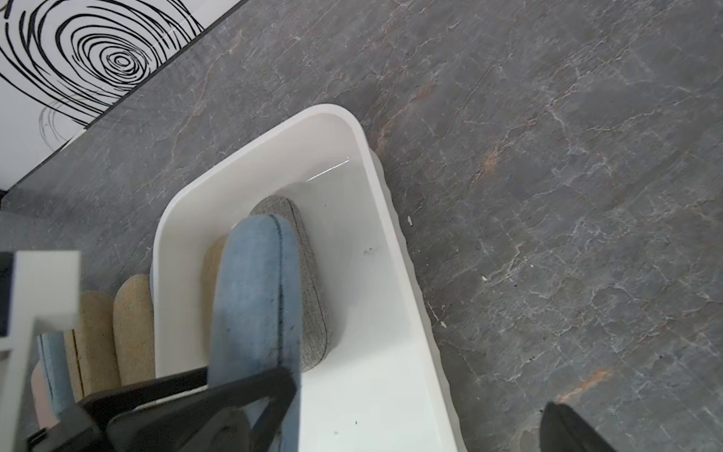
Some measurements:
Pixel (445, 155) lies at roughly 33cm from the camera.
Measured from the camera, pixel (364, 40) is 41cm away.
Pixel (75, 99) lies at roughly 68cm from the camera.
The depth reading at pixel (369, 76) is 39cm.
